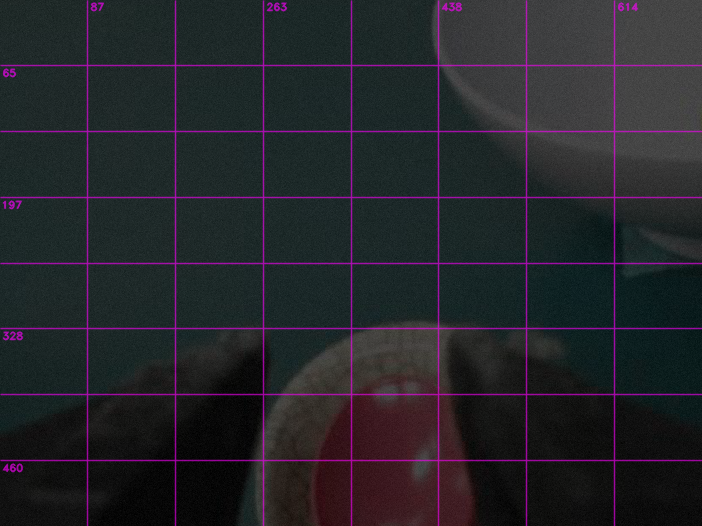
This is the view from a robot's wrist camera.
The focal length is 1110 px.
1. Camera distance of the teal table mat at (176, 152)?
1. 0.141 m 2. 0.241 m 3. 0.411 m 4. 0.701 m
3.
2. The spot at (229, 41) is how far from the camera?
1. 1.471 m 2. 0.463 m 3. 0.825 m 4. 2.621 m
2.
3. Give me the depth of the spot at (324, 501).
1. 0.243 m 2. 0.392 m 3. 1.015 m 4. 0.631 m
1.
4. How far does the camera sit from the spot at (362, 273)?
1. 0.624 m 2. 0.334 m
2.
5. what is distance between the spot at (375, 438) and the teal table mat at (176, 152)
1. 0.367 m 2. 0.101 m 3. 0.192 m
3.
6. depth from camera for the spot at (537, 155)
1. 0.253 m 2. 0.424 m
1.
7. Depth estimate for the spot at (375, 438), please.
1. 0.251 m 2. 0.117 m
1.
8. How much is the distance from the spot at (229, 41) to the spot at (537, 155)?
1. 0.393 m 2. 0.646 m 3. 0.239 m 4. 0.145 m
3.
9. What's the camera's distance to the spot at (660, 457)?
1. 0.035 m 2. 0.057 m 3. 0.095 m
3.
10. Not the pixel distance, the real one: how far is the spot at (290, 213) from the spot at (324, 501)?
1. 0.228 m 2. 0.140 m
2.
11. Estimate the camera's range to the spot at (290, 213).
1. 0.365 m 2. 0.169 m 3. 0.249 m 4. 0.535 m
1.
